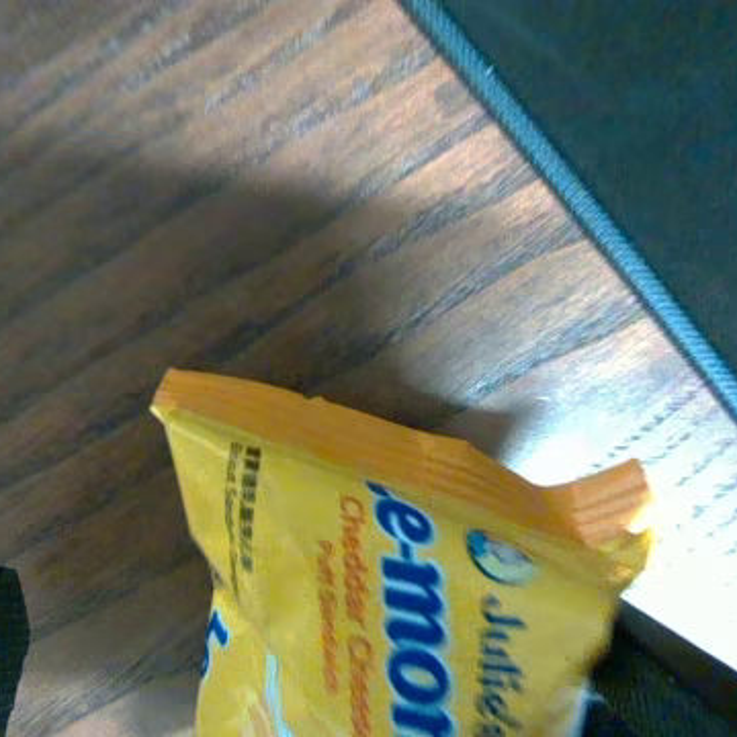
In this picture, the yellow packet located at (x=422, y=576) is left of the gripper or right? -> Right
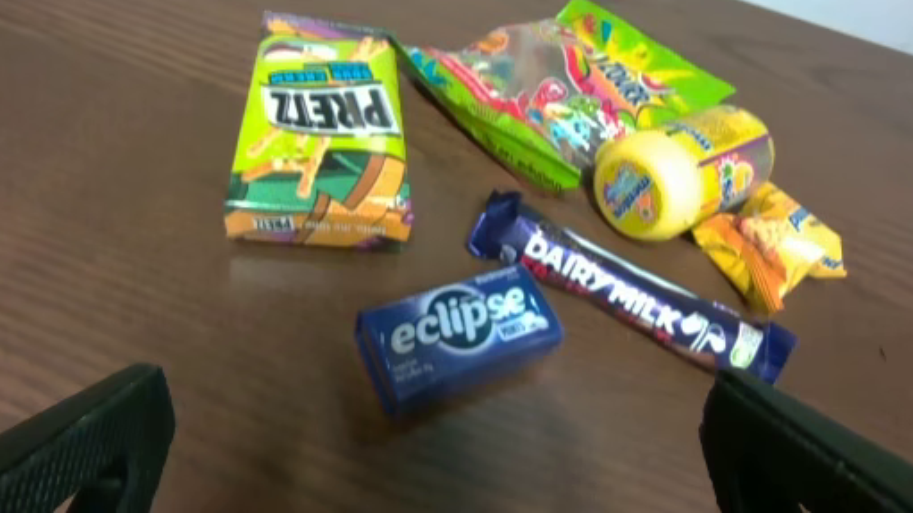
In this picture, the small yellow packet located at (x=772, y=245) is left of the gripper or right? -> Right
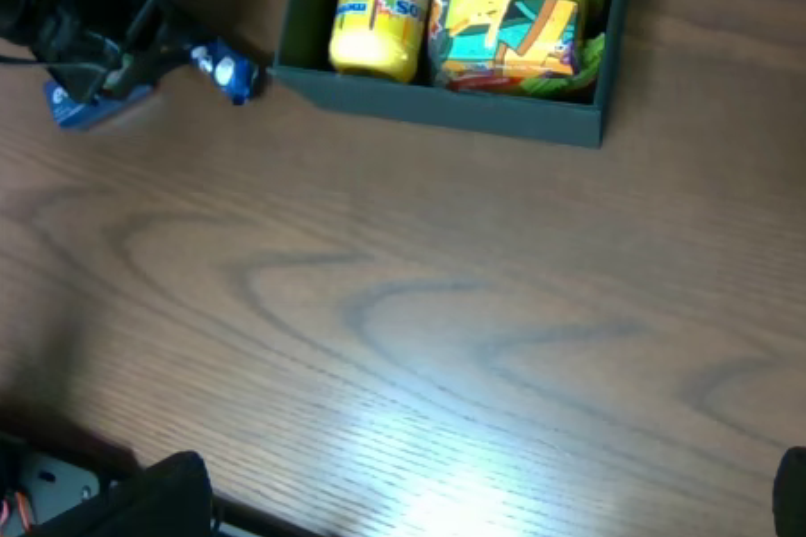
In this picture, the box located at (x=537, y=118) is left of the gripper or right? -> Right
